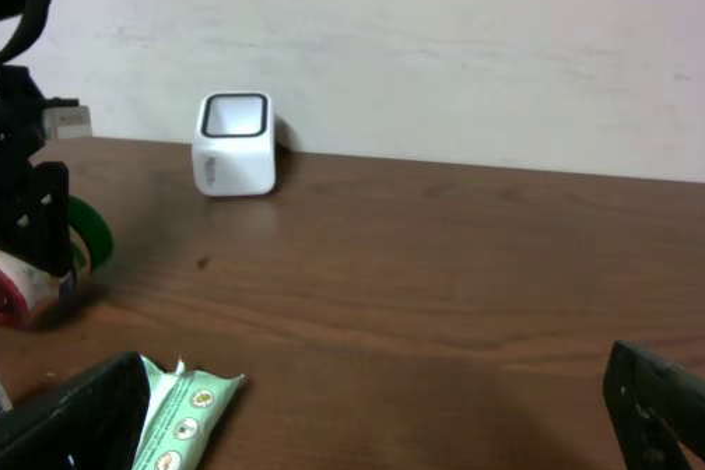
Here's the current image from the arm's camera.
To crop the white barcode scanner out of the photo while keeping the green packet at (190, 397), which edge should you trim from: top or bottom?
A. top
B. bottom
A.
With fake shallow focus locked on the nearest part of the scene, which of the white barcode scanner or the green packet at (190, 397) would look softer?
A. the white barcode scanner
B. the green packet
A.
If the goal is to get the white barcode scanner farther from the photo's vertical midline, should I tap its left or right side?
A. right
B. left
A.
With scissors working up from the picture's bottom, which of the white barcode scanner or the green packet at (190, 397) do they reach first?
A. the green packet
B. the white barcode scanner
A.
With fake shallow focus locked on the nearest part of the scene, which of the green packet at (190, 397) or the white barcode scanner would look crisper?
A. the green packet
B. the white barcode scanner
A.
